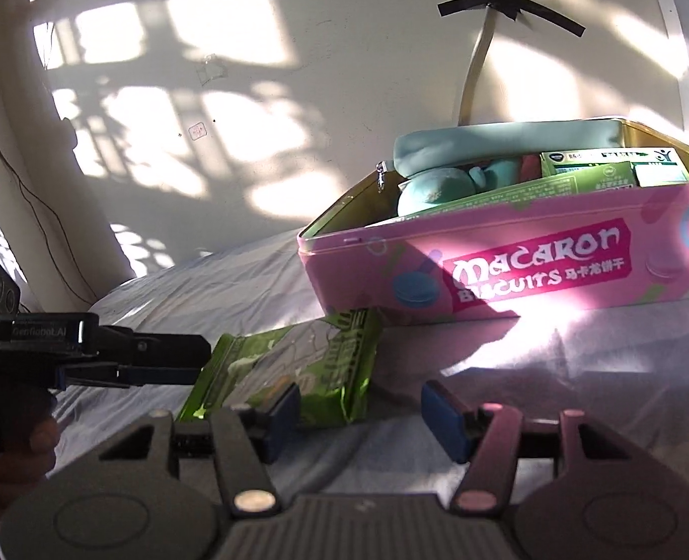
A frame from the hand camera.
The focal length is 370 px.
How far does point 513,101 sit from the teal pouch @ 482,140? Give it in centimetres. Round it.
I get 23 cm.

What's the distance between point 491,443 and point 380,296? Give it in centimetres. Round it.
Around 17 cm.

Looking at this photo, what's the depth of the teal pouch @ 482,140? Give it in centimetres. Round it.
About 27 cm from the camera.

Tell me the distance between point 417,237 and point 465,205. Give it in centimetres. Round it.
The distance is about 5 cm.

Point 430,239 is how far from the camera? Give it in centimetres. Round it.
It's about 20 cm away.

